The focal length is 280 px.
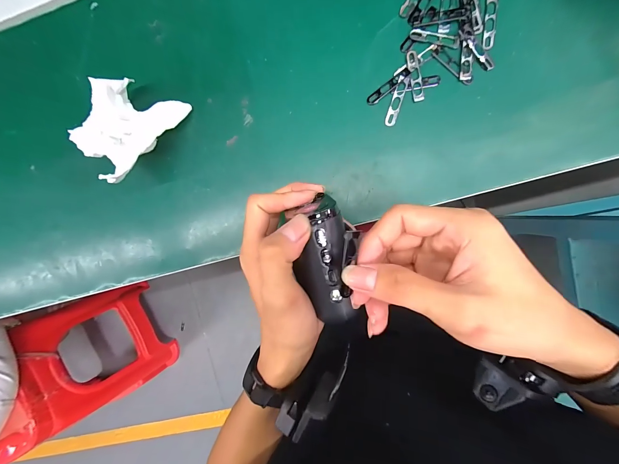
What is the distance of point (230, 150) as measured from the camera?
0.28 metres

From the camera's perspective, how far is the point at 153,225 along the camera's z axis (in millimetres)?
288

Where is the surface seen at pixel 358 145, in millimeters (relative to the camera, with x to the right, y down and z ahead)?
(47, -82, 263)

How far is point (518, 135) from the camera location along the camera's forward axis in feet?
0.81

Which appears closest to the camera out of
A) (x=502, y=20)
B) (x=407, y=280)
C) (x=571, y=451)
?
(x=407, y=280)

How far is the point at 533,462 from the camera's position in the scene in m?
0.18

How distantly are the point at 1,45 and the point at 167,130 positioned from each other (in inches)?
10.55

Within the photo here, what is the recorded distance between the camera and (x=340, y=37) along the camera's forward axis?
26.0cm

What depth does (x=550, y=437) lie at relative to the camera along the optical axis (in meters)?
0.18

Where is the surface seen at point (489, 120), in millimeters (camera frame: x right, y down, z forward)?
(161, -99, 247)

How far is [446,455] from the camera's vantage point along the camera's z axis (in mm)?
213

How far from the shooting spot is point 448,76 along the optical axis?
24.8 centimetres

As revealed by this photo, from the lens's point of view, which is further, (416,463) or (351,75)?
(351,75)

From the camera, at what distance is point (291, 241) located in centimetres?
16.2

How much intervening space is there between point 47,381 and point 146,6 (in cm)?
85.8

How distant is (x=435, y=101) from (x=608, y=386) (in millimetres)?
234

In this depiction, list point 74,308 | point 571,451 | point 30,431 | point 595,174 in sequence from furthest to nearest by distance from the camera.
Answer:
1. point 595,174
2. point 74,308
3. point 30,431
4. point 571,451

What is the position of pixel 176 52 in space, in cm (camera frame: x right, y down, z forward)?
(-13.5, -18.3, 28.3)

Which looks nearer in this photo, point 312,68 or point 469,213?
point 469,213

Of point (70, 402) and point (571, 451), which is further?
point (70, 402)

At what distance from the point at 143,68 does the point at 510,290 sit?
1.206 feet

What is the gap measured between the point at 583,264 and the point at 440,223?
59.5 cm

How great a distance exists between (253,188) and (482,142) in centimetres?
21.6
